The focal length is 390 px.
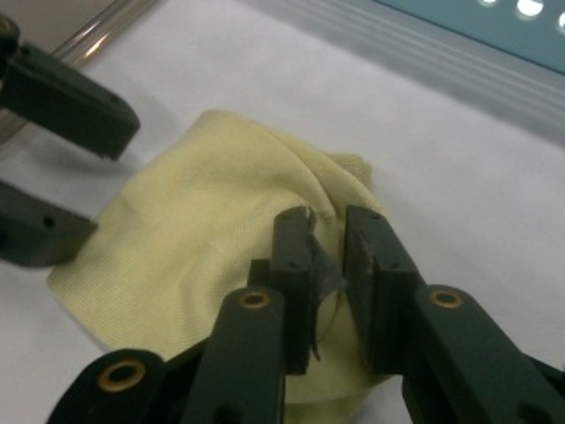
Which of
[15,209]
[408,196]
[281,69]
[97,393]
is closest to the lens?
[97,393]

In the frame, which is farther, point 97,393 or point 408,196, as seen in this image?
point 408,196

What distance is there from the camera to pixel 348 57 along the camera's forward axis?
16.4 cm

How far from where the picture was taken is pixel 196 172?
108 mm

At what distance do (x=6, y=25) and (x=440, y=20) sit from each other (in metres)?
0.159

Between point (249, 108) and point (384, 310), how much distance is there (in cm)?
11.3

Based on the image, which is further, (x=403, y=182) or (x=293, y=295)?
(x=403, y=182)

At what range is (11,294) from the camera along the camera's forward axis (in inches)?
5.36

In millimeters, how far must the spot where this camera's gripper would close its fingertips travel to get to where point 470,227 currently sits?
54

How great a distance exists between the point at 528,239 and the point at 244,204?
94mm

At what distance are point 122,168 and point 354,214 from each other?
104 mm

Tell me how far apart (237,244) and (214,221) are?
1.0 centimetres

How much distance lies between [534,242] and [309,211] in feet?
0.266

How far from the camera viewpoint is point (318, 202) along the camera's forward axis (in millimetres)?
97

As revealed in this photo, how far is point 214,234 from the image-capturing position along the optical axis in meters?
0.102

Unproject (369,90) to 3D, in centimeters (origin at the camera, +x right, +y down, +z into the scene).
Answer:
(3.6, -4.9, 15.6)

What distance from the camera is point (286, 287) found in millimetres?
68

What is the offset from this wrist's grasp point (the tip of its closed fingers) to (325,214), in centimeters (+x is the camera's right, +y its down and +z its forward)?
(0.0, -0.6, -1.6)

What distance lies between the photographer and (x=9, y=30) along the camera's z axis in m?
0.116

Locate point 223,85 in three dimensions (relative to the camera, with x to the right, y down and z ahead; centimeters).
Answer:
(-2.5, -5.4, 16.5)

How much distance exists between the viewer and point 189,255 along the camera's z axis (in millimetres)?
101

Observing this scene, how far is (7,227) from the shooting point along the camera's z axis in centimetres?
9.3

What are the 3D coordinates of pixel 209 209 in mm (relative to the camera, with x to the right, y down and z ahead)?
(-20, -1, 105)

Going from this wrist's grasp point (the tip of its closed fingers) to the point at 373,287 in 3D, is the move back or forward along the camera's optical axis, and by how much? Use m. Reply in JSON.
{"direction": "back", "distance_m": 0.044}

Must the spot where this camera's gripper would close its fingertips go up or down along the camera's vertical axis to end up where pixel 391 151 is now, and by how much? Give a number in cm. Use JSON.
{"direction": "up", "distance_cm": 2.9}

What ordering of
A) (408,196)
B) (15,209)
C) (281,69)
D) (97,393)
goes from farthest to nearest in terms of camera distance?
(281,69)
(408,196)
(15,209)
(97,393)

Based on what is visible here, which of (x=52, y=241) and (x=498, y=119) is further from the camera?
(x=498, y=119)
